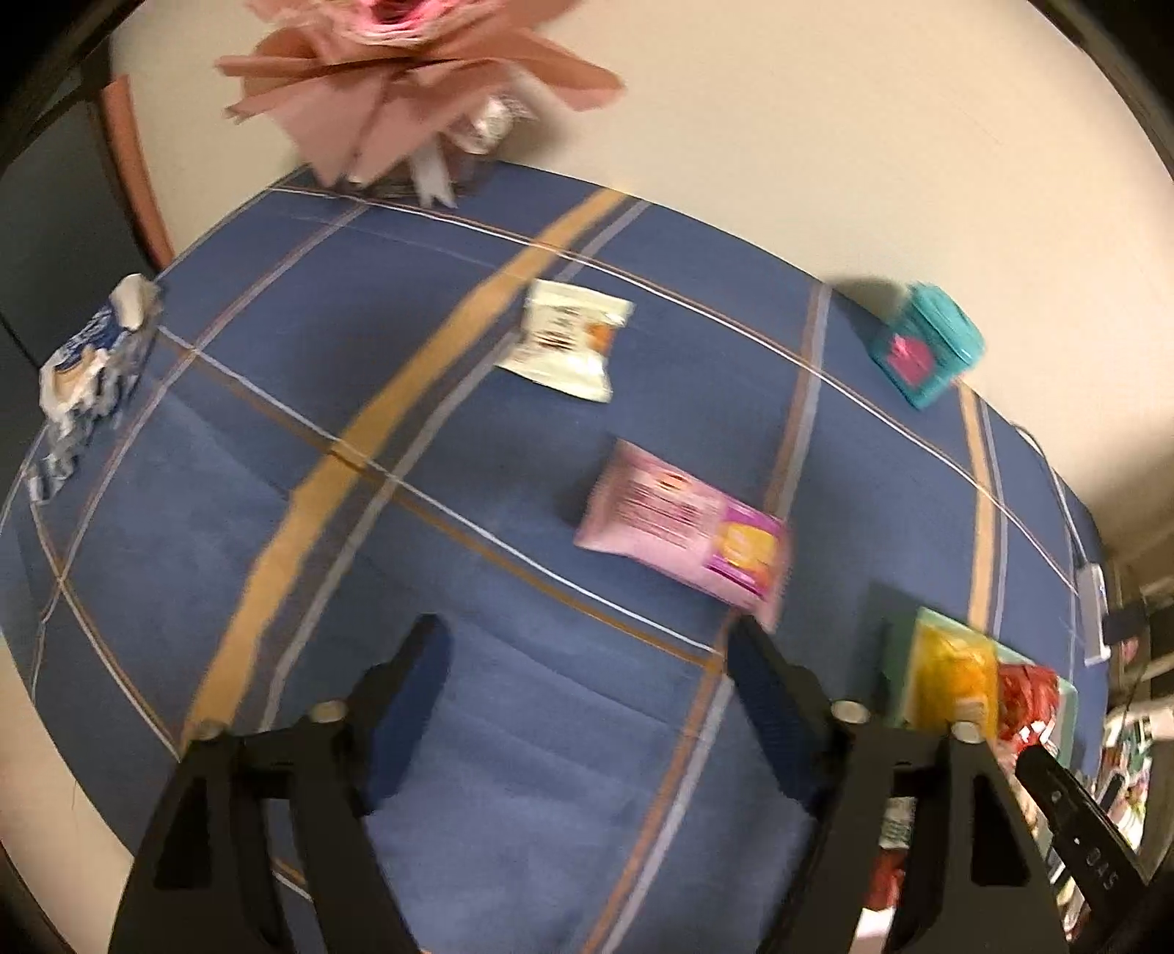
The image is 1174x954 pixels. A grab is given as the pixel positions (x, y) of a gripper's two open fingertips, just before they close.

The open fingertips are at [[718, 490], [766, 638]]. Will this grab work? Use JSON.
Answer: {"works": true}

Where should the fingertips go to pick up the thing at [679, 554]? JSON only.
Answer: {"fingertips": [[675, 621], [723, 489]]}

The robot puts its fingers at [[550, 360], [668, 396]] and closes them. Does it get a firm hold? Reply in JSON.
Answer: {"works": false, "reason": "finger_hits_object"}

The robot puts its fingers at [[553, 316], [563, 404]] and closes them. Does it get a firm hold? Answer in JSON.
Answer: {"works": false, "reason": "finger_hits_object"}

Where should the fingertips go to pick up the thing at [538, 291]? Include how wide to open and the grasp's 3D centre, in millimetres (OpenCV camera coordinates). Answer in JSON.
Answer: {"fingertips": [[508, 326], [624, 352]], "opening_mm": 76, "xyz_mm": [-12, -104, 271]}

